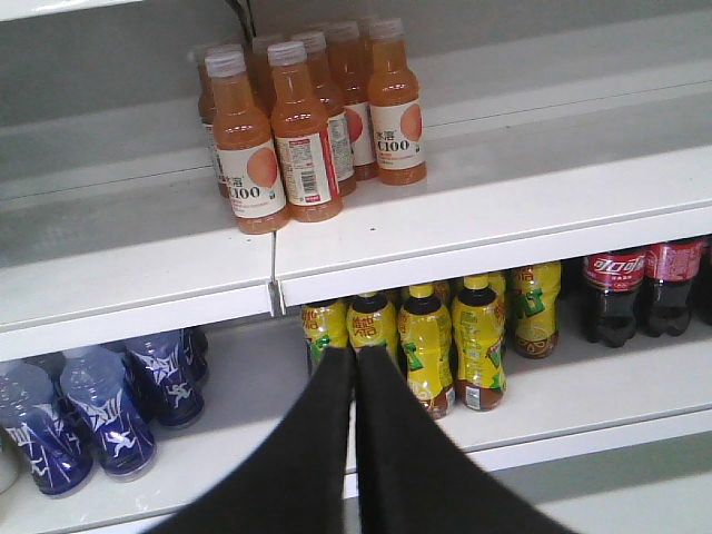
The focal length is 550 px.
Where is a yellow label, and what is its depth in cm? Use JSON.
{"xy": [426, 334], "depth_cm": 68.4}
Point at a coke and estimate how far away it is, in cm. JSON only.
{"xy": [614, 272], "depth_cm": 75.6}
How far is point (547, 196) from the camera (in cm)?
62.8
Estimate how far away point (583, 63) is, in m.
0.828
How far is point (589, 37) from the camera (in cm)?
81.1
